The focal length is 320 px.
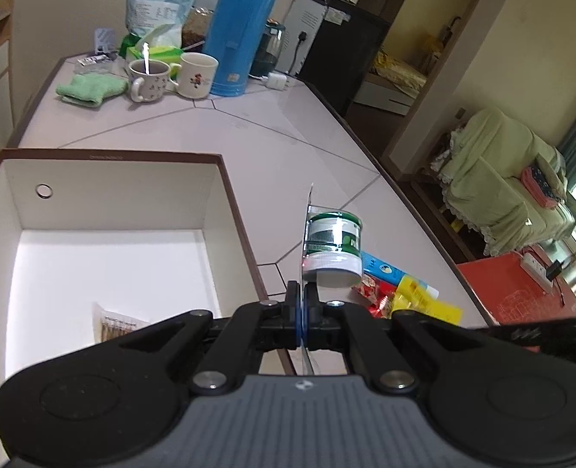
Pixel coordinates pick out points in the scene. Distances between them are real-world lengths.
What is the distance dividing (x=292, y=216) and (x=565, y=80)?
336.3cm

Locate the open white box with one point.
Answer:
[113,264]

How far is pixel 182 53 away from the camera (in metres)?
0.635

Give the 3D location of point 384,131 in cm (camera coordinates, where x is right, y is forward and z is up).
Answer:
(91.0, 282.5, 97.4)

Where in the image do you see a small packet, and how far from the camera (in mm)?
(115, 321), 259 mm

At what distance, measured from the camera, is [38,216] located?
0.288m

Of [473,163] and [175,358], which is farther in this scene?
[473,163]

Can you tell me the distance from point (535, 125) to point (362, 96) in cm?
184.5

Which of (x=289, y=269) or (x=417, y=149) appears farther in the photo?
(x=417, y=149)

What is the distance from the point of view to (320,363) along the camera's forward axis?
1.121ft

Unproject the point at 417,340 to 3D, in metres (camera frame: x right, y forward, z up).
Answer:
(0.033, 0.074, -0.028)

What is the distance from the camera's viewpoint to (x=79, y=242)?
1.048 ft

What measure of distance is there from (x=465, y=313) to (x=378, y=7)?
2.811 meters

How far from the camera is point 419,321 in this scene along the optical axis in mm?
87

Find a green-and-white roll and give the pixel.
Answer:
[333, 244]

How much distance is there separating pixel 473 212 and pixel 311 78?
1.452 m

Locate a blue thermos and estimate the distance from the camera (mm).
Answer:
(245, 24), 571 mm

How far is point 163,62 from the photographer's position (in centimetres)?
56.1

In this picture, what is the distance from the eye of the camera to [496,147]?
179.6cm

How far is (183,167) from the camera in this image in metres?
0.318

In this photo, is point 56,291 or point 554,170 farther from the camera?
point 554,170

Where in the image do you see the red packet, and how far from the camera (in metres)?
[374,291], 0.419 metres

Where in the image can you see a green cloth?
[91,90]
